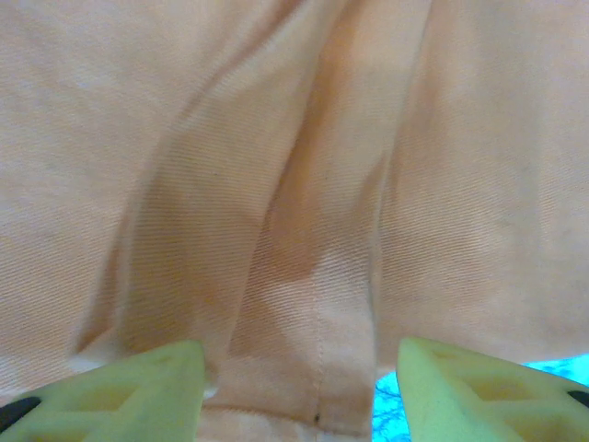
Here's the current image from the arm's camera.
Estimate how far from the lens the point at (x=151, y=395) is. (in centimetres) -> 6.5 centimeters
Which has more distance from the camera: the point at (x=422, y=342) or the point at (x=271, y=215)? -> The point at (x=271, y=215)
Guess how far the point at (x=505, y=402) is from the lens. (in centimetres) -> 6.0 centimeters
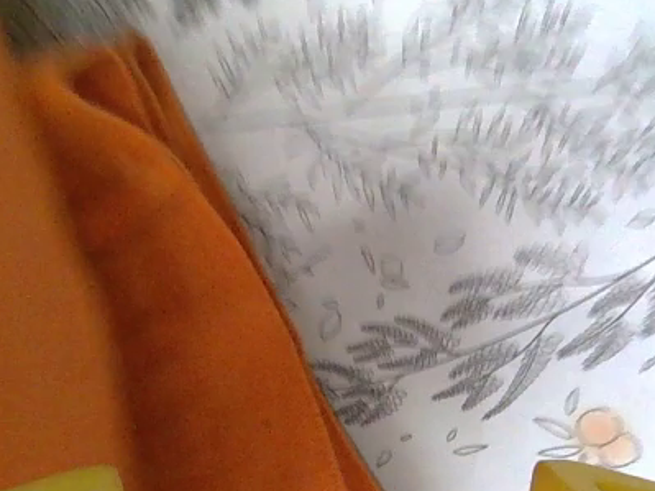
Estimate how far from the lens the point at (x=320, y=215) is. (in centimetres) -> 17.5 centimeters
Which has more distance from the camera: the point at (x=68, y=416) or the point at (x=130, y=48)? -> The point at (x=130, y=48)
Guess how far the point at (x=473, y=314) is from the lens. (in centimetres) -> 16.9 centimeters
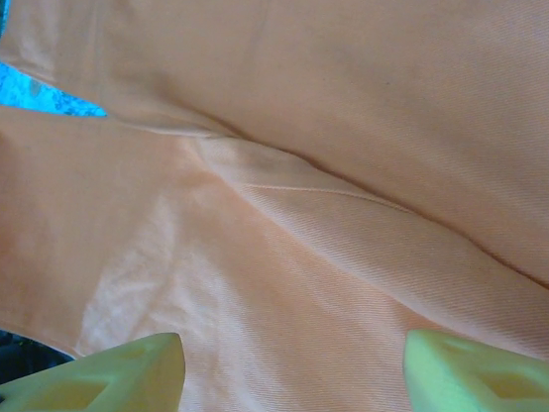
Estimate how far from the lens the point at (x=138, y=376) is. (in centimetres) -> 7.1 centimeters
Which has more distance from the camera: the point at (x=357, y=120) or the point at (x=5, y=31)? -> The point at (x=5, y=31)
Guess how far the point at (x=393, y=284) is from the lens. (in centimetres) -> 18.6 centimeters
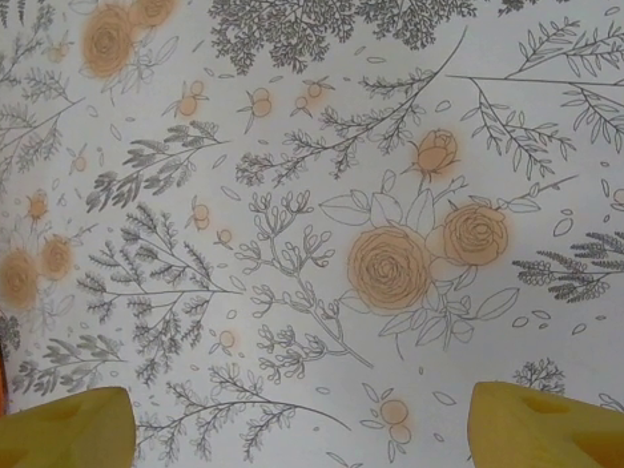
Estimate how far from the lens the point at (x=538, y=416) is. (in centimetres) -> 7.7 centimeters
Which has more distance from the camera: the point at (x=53, y=154) or the point at (x=531, y=319)? -> The point at (x=53, y=154)
Guess how far the point at (x=41, y=99) is from the lens. (in centimetres) -> 33.3 centimeters
